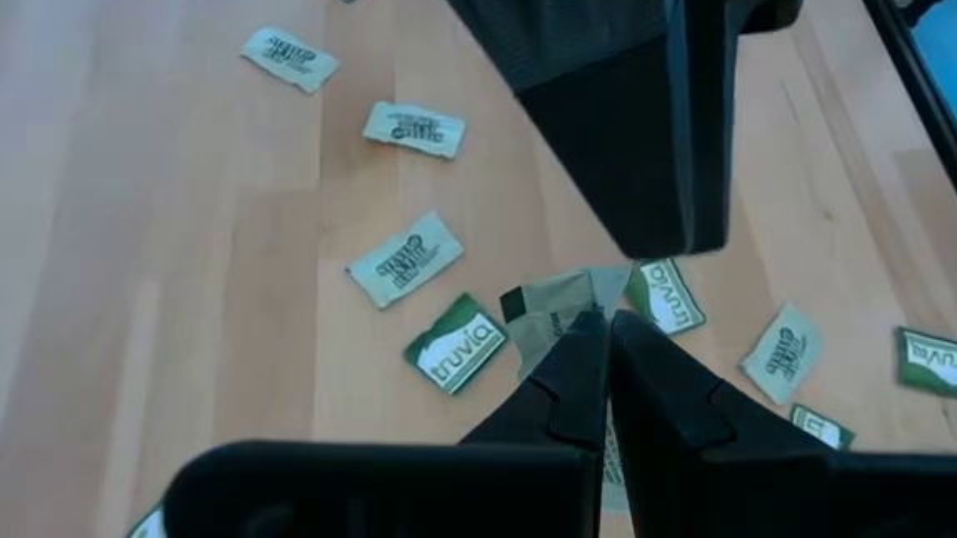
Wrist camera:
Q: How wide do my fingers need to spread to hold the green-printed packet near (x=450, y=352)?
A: 49 mm.
